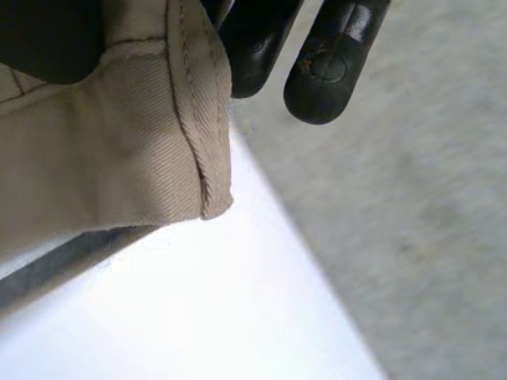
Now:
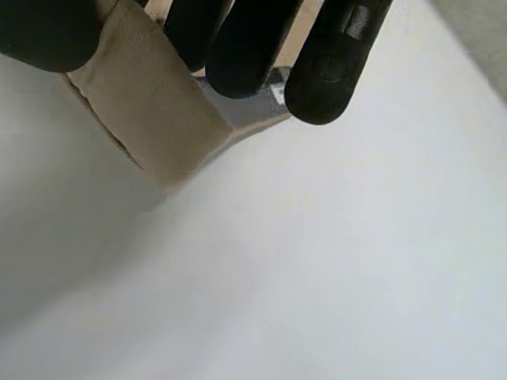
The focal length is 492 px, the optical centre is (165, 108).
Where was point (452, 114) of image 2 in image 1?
[260, 272]
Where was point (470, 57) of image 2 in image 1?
[278, 201]
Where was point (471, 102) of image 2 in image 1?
[278, 254]
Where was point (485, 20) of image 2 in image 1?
[292, 165]
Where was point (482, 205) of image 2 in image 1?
out of view
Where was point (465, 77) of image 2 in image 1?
[273, 225]
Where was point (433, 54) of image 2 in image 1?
[242, 200]
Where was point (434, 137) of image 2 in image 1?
[240, 303]
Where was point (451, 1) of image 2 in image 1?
[262, 142]
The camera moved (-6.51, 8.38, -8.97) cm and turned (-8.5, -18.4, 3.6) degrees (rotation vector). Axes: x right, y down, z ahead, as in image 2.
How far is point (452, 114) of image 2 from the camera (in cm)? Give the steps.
In image 1: (260, 272)
Lens distortion: small
Without the rotation = (260, 272) rotated by (8.5, 18.4, -3.6) degrees = (443, 197)
Disparity in y = 197 - 114 = 83 px
Pixels from centre = 197 - 108 = 89 px
Depth = (focal length * move down - pixels from centre * move ahead) / disparity = (492 * 8.38 - 89 * (-8.97)) / 83 = (4122.96 - (-798.33)) / 83 = 4921.29 / 83 = 59.3 cm
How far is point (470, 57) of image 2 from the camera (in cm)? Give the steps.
In image 1: (278, 201)
Lens distortion: small
Without the rotation = (278, 201) rotated by (8.5, 18.4, -3.6) degrees = (465, 121)
Disparity in y = 121 - 57 = 64 px
Pixels from centre = 121 - 108 = 13 px
Depth = (focal length * move down - pixels from centre * move ahead) / disparity = (492 * 8.38 - 13 * (-8.97)) / 64 = (4122.96 - (-116.61)) / 64 = 4239.57 / 64 = 66.2 cm
